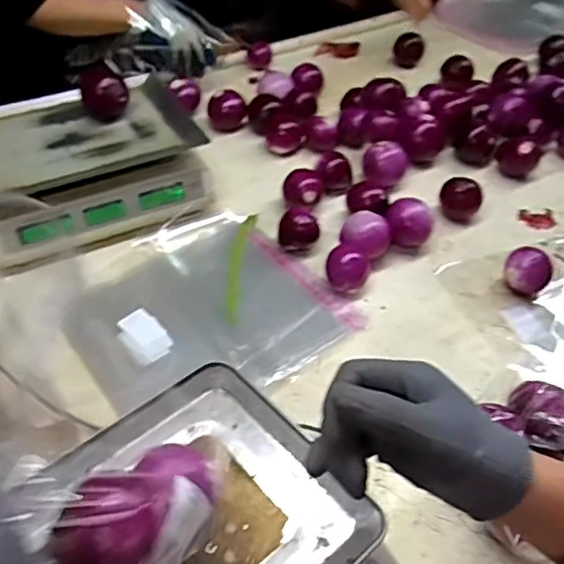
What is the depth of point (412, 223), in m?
0.876
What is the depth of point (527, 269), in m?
0.811
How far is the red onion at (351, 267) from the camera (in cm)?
85.1
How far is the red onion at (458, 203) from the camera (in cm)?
95.4
